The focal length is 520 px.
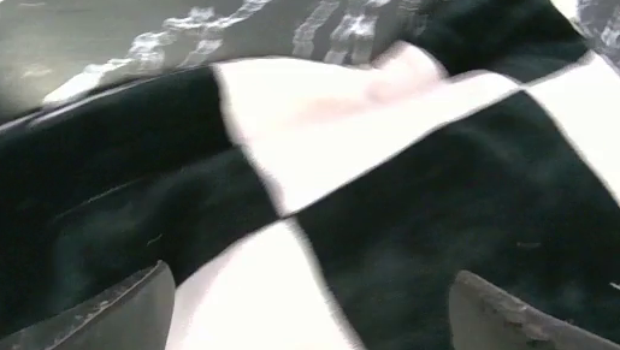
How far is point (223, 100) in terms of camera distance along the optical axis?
25.6 centimetres

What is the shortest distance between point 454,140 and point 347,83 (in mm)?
66

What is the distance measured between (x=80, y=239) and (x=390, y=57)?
20.5 cm

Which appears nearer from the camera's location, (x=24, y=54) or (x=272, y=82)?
(x=24, y=54)

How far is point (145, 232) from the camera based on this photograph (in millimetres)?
233

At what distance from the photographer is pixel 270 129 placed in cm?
26.5

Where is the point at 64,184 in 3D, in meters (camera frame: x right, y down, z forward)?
(-0.102, 0.004, 0.217)

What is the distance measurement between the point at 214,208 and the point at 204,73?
2.53 inches

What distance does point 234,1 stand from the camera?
257 mm

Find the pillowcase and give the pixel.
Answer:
[488,195]

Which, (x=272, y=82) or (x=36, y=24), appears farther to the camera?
(x=272, y=82)

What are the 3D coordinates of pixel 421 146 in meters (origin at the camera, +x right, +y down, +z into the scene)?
(0.060, -0.015, 0.282)

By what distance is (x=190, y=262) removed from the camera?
0.228m

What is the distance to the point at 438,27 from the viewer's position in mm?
338

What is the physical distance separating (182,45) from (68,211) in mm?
90

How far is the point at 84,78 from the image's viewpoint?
0.221 m

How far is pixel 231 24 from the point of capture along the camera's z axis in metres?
0.258

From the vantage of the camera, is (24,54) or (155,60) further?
(155,60)
